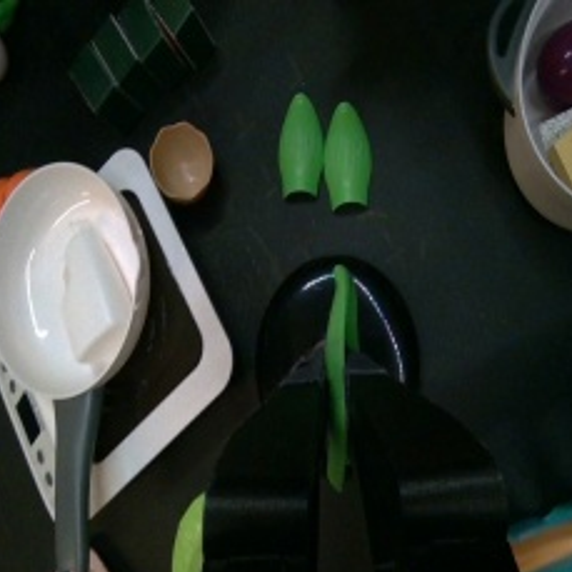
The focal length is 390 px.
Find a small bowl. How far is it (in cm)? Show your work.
Position in the image: (181, 158)
Opposite edges: (152, 173), (211, 153)
Apparent size = √((211 − 152)² + (173 − 153)²) = 62 px
Real size ≈ 4.5 cm
Distance = focal length × real size ÷ apparent size = 390 × 4.5 ÷ 62 = 28.3 cm
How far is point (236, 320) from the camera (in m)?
0.30
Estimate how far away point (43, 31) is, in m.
0.36
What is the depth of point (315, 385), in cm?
11.0
